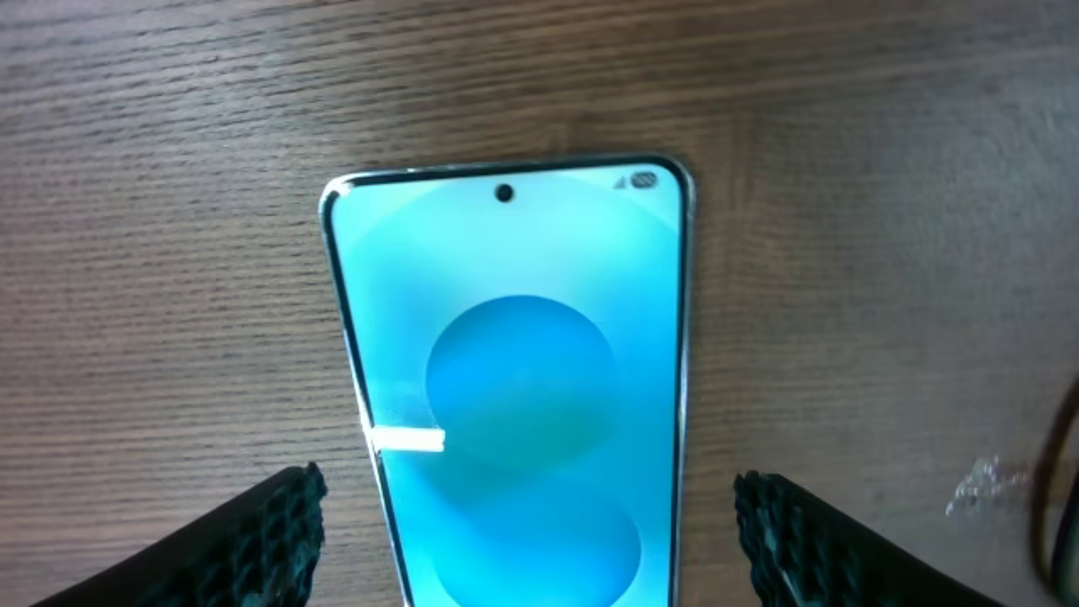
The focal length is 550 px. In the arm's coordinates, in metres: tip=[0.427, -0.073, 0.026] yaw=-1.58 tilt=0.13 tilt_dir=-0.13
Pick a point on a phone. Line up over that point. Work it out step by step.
Phone: pixel (511, 263)
Going straight down, the gripper lands at: (534, 413)
Gap right in the image ≈ -0.005 m
Gap up in the image ≈ 0.035 m
Image right, in the arm's axes = (cos(yaw), sin(yaw)) = (cos(-1.58), sin(-1.58)) = (-0.009, -1.000)
Image up, in the arm's axes = (-sin(yaw), cos(yaw)) = (1.000, -0.009)
Move = gap right · image right + gap up · image up = -0.005 · (-0.009, -1.000) + 0.035 · (1.000, -0.009) = (0.035, 0.005) m
New position = tip + move = (0.427, -0.073) + (0.035, 0.005) = (0.462, -0.068) m
Length of the move = √(0.035² + 0.005²) = 0.035 m
Lined up before moving (within 0.02 m)? 0.035 ≥ 0.02, so no
